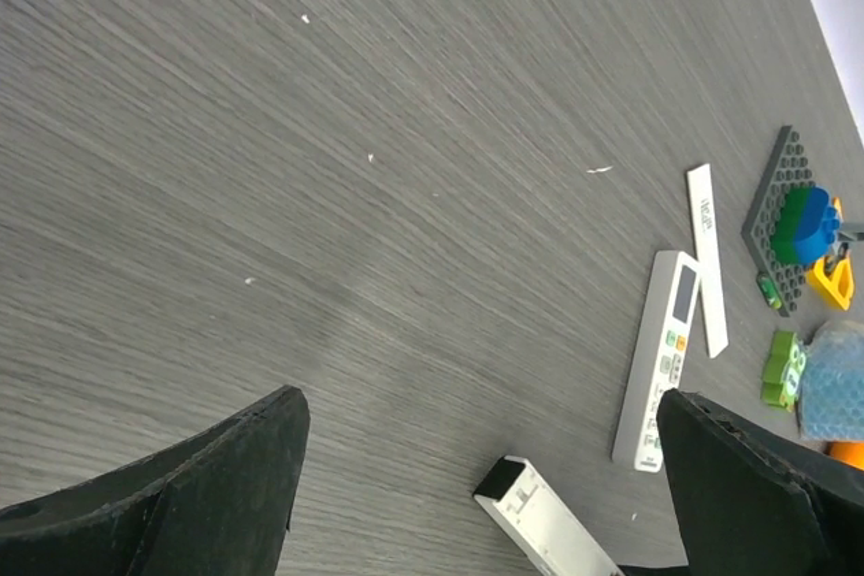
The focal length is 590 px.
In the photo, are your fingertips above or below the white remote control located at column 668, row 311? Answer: below
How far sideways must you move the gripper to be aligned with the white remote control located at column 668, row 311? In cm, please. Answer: right 11.2 cm
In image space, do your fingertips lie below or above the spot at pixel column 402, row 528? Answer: above
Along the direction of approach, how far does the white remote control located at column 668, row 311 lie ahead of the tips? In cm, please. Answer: 18.0 cm
